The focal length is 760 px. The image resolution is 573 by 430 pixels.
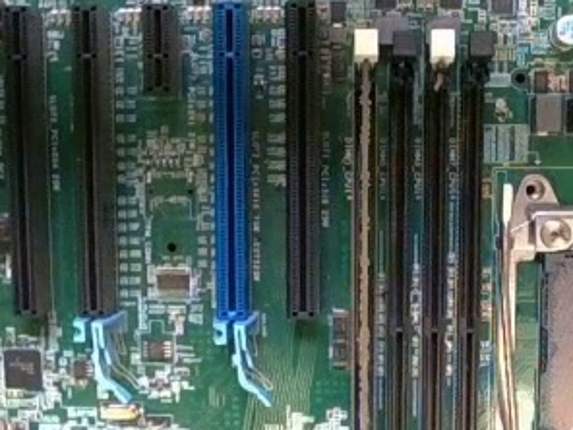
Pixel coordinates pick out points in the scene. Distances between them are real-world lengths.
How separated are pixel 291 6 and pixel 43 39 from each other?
2.94 inches

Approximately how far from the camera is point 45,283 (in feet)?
0.75

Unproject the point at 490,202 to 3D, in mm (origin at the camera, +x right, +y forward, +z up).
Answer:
(60, 222, 4)

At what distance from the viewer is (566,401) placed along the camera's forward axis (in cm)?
22.0

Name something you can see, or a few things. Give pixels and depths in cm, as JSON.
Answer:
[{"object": "ram", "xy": [364, 270], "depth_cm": 22.3}]

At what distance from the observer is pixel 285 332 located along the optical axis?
0.23 metres

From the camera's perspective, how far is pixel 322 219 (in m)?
0.23

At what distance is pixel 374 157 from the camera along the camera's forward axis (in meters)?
0.22

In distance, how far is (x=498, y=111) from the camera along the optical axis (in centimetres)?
22.1

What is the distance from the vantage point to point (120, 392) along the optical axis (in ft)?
0.71

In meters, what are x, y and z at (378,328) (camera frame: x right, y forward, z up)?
(0.027, 0.224, -0.034)

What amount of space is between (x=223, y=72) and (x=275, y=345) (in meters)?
0.08

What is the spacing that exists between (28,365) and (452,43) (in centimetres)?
15.6

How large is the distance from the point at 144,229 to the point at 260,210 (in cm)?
3.5

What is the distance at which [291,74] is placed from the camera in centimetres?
21.8
